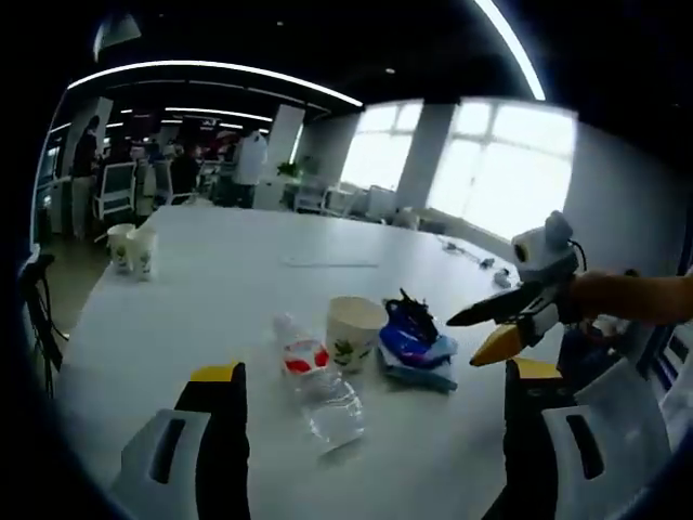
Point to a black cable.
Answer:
(414,313)

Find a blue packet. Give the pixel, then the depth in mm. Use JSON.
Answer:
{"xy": [417, 349], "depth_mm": 321}

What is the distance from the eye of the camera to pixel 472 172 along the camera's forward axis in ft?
8.137

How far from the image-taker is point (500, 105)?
2.030m

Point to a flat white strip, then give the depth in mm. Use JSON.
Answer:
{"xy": [331, 260], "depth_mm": 628}

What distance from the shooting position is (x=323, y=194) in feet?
10.935

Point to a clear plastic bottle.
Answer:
(316, 382)

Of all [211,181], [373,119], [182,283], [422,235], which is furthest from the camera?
[373,119]

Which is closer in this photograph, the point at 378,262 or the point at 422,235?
the point at 378,262

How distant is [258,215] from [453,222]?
240.0 cm

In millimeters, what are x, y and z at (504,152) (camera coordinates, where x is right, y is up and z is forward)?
(1608, 1352, 2130)

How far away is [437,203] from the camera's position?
9.466 feet

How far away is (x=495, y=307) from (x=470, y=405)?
144 mm

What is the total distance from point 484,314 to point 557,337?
559mm

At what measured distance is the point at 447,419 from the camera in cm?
22.9

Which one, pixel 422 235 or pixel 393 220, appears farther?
pixel 393 220

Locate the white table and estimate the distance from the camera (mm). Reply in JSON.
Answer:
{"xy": [217, 275], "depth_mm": 380}

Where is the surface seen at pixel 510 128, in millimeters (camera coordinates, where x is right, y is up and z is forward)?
(1717, 1666, 2006)

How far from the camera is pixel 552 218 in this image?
190mm

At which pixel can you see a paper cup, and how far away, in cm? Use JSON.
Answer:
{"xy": [353, 329], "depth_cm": 24.0}

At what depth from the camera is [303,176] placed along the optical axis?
10.493 ft

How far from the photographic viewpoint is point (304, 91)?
3.747m

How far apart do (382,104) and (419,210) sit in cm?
240.9
